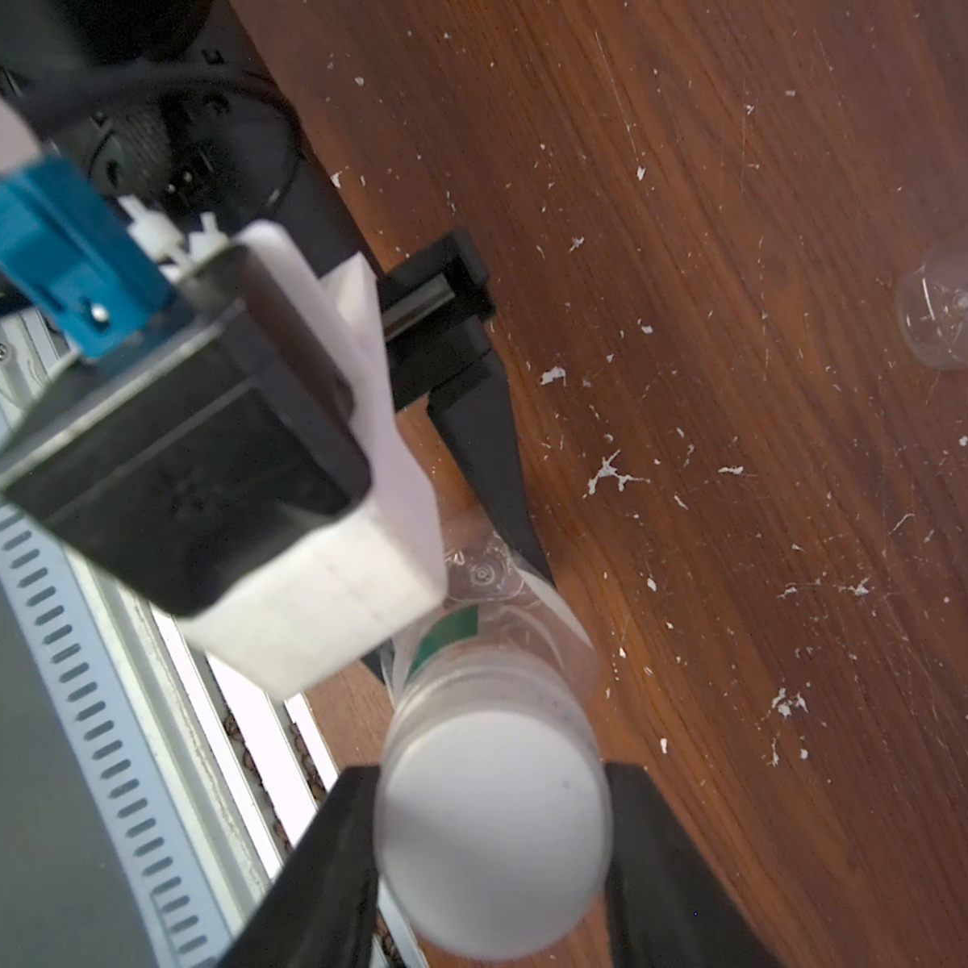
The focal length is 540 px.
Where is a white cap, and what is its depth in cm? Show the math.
Pixel: (493, 788)
Endpoints: (377, 804), (610, 804)
Size in the image = 610 - 377 = 233 px
Actual size ≈ 3.5 cm
Depth = focal length · actual size / size in the image = 540 · 3.5 / 233 = 8.1 cm
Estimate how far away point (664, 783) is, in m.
0.291
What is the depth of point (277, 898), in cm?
6.3
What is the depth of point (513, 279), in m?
0.303
